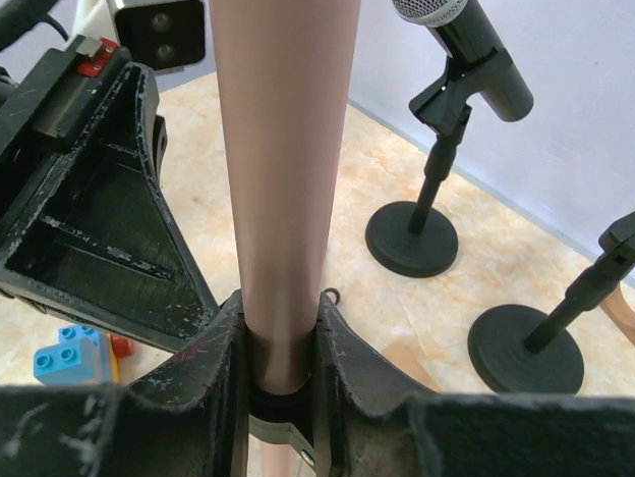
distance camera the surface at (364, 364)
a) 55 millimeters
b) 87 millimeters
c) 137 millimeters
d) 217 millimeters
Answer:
b
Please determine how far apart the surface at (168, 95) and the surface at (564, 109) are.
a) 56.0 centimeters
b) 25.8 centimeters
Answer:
a
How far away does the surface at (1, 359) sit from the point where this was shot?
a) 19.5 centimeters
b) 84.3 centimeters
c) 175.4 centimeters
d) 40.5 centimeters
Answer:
d
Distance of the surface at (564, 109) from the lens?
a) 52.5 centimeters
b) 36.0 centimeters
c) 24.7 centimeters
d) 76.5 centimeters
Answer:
a
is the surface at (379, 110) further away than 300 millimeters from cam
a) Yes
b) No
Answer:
a
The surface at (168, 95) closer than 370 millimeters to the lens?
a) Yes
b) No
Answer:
b
